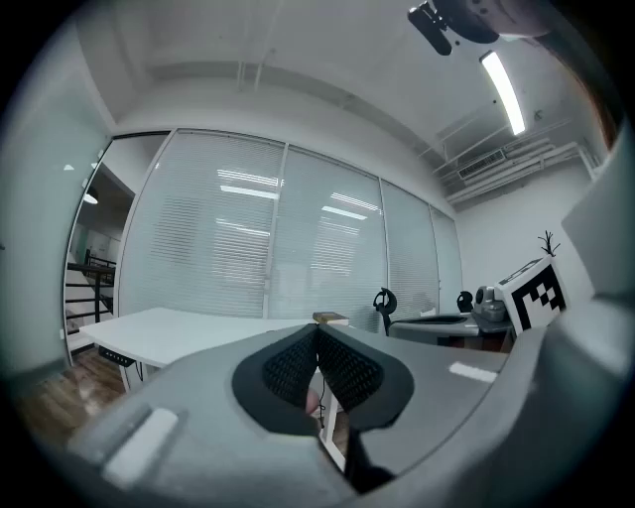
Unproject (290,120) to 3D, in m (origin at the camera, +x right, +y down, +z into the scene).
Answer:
(-0.314, -1.444, 1.311)

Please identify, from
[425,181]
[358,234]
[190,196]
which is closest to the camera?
[190,196]

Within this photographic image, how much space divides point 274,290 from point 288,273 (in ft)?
0.50

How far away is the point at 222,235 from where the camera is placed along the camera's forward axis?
2.991ft

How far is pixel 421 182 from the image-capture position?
2.11 m

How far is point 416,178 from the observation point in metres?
2.07

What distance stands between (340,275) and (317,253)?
25.9cm

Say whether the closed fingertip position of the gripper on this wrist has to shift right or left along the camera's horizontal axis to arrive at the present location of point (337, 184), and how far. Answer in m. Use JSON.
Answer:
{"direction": "right", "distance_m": 0.174}

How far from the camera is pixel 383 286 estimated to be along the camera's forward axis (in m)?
1.35

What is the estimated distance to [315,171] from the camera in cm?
129.6

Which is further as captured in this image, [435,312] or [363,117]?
[363,117]

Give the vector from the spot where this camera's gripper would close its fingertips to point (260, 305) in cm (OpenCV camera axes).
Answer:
(-39.5, 29.8, 81.6)

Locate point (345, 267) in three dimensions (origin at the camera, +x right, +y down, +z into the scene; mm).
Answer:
(222, 126, 1224)

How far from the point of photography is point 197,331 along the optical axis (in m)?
0.51

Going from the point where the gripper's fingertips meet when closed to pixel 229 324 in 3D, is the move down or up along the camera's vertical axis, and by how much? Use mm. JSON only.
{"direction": "down", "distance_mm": 339}

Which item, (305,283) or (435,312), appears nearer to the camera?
(305,283)

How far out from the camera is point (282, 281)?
101.1cm

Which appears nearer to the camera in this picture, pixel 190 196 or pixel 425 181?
pixel 190 196

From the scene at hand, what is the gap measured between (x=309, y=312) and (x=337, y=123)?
221.7cm

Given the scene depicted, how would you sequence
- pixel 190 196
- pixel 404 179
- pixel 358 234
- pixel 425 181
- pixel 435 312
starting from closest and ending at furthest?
pixel 190 196 → pixel 358 234 → pixel 435 312 → pixel 404 179 → pixel 425 181

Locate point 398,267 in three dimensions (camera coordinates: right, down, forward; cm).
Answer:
(83.9, 16.1, 147.2)

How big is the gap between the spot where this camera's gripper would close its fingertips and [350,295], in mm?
1157

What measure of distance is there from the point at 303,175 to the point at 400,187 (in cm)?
134.0

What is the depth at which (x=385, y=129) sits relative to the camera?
2.04 metres

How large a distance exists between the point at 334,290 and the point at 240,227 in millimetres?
839

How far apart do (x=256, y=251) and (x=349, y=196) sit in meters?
0.99

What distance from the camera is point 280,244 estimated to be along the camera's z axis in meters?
1.05
